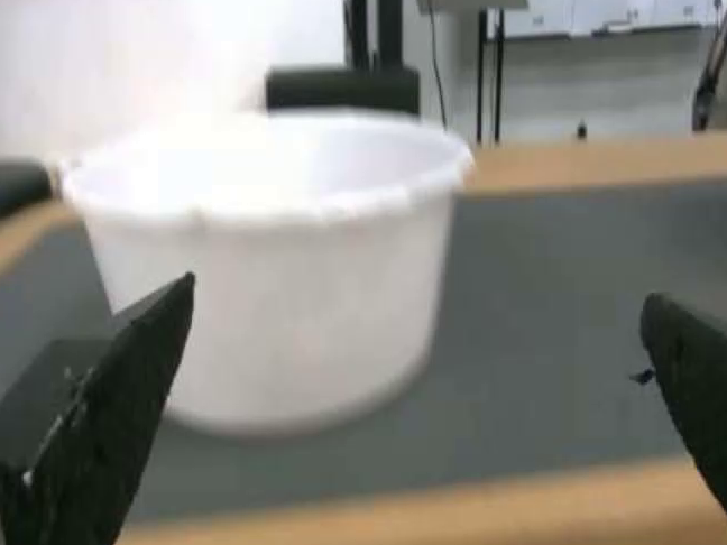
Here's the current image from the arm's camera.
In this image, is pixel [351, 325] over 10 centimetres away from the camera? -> Yes.
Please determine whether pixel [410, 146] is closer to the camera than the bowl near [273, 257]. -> No.
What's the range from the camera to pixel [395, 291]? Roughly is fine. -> 30 centimetres.
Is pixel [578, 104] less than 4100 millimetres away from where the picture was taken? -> Yes.
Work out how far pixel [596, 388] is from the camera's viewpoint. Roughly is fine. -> 32 centimetres.
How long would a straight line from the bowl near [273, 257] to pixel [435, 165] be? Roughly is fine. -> 14 centimetres.
